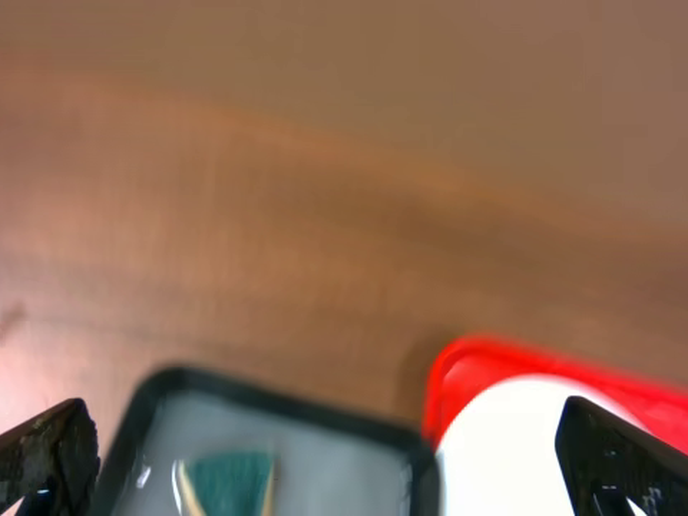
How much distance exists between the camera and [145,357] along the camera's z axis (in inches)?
12.18

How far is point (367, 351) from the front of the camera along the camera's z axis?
351 millimetres

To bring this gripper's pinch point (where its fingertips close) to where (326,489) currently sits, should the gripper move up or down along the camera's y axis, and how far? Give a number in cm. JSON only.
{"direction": "down", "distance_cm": 11.0}

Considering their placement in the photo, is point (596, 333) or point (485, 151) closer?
point (596, 333)

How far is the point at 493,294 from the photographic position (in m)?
0.41

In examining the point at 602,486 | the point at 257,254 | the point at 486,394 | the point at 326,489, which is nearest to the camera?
the point at 602,486

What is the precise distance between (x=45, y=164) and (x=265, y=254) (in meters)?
0.20

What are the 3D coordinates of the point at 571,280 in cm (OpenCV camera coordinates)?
(21.1, 2.1, 43.9)

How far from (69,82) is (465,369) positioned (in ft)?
1.44

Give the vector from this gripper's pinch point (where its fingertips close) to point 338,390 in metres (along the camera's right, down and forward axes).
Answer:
(0.001, 0.060, 0.234)

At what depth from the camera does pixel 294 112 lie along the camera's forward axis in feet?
1.49

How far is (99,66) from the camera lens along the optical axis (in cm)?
43.5

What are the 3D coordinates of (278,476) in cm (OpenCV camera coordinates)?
(-4.1, 13.6, 28.6)

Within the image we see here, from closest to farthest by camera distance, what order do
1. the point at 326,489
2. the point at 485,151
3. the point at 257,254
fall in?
the point at 326,489
the point at 257,254
the point at 485,151

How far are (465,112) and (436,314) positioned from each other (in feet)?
0.63

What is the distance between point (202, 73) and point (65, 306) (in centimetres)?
24.4

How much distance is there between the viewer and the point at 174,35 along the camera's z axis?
40.2cm

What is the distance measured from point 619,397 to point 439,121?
11.08 inches

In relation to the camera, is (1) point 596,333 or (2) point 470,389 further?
(1) point 596,333

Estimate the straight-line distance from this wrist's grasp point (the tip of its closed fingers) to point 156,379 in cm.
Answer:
21.1

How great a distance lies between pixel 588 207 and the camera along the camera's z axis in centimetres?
50.3

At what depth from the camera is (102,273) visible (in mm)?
334

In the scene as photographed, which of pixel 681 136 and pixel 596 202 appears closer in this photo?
pixel 681 136

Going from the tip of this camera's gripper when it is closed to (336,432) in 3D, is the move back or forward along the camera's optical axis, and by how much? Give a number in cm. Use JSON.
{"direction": "forward", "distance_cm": 21.0}

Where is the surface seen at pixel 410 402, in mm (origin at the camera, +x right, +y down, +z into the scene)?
(48, 104, 337)

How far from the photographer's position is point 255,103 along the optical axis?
453 millimetres

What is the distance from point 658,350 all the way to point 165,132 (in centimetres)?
48.5
